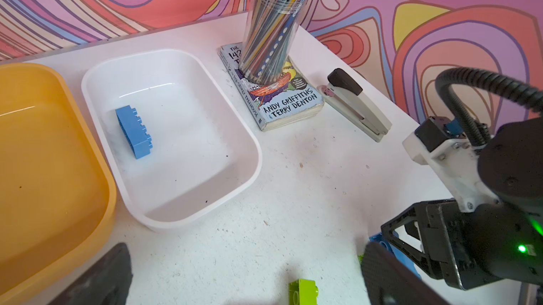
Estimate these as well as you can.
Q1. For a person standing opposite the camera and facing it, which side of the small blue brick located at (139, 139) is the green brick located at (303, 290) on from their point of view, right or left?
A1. left

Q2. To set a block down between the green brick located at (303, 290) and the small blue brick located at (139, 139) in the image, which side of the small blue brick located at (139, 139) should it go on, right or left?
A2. right

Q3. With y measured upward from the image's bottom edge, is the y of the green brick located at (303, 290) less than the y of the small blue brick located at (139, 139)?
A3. yes

